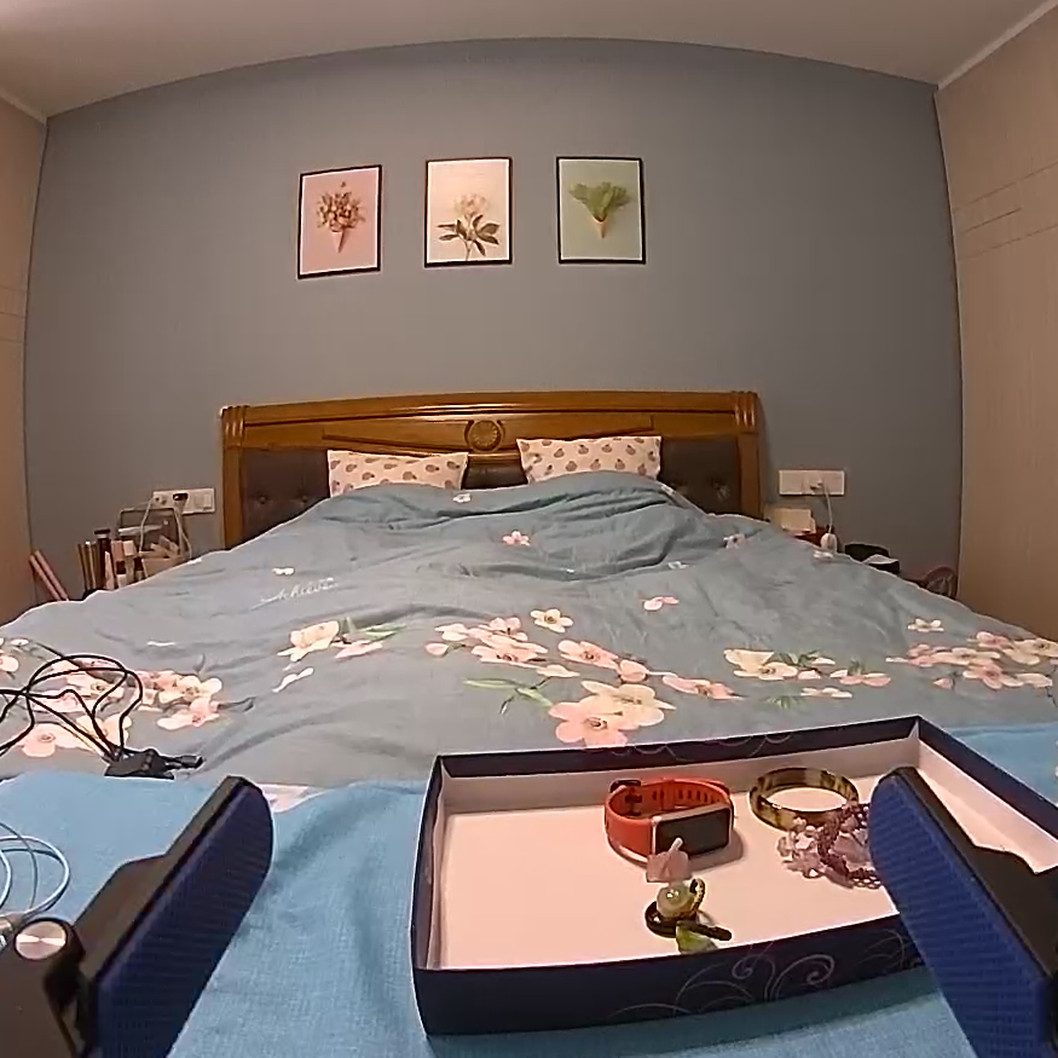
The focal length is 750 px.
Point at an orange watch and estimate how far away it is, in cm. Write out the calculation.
Pixel: (668, 819)
Edges: (605, 824), (732, 809)
Size in pixels = sqrt((732 - 605)^2 + (824 - 809)^2) = 128 px
True size ≈ 6.2 cm
Distance from the camera = focal length * true size / size in pixels = 750 * 6.2 / 128 = 36.3 cm
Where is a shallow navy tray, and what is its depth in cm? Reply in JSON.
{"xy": [658, 986], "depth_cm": 22.7}
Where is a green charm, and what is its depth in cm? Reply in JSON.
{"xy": [681, 907], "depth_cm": 28.6}
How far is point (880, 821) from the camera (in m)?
0.105
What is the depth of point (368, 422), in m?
2.322
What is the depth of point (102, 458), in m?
2.354
